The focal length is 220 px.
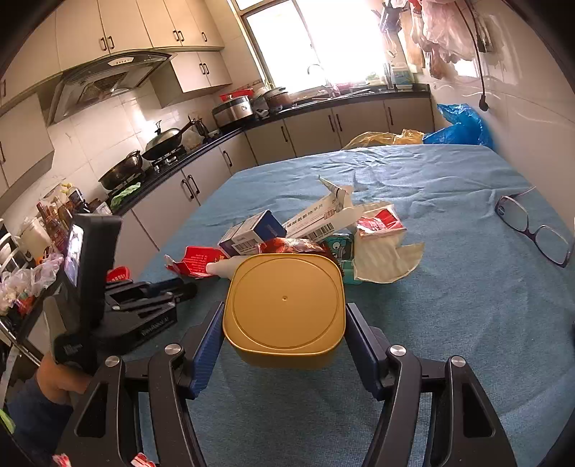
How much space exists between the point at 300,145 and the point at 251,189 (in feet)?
4.19

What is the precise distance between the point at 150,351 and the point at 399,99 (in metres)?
1.65

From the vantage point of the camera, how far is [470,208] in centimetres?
20.5

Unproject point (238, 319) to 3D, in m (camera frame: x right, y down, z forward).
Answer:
(-0.023, 0.036, 0.106)

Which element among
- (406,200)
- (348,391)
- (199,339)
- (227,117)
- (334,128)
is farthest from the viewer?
(227,117)

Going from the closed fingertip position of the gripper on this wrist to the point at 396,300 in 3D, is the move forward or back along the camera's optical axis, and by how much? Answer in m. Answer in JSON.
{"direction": "forward", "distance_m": 0.033}

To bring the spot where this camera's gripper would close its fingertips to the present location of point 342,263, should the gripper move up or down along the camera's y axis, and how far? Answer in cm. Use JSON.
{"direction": "up", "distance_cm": 2.2}

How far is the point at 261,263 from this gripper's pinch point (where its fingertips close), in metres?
0.03

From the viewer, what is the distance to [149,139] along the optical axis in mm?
1354

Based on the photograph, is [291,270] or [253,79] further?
[253,79]

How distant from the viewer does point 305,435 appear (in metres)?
0.10

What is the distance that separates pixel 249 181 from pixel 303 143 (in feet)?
3.98

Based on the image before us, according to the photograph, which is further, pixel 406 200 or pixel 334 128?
pixel 334 128

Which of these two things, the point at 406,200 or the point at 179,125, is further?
the point at 179,125

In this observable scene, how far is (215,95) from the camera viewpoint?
1881 mm

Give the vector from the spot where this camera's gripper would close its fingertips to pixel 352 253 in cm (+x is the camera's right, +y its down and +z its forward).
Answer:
(6.0, -3.2, 6.0)

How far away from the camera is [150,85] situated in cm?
121.8

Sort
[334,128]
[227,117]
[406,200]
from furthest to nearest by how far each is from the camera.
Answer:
[227,117] > [334,128] > [406,200]

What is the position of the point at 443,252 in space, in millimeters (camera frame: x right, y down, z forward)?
(160, 5, 178)

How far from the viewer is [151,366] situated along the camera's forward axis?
0.204 ft

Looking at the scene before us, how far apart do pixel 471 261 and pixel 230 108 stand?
1.81m

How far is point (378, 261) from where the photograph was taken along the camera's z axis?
0.17m

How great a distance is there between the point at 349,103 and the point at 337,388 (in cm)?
157.0

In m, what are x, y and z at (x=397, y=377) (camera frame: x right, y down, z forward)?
(0.040, 0.045, 0.060)

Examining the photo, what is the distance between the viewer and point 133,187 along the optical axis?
0.90 m

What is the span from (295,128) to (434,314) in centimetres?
161.4

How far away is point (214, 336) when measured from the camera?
9.4cm
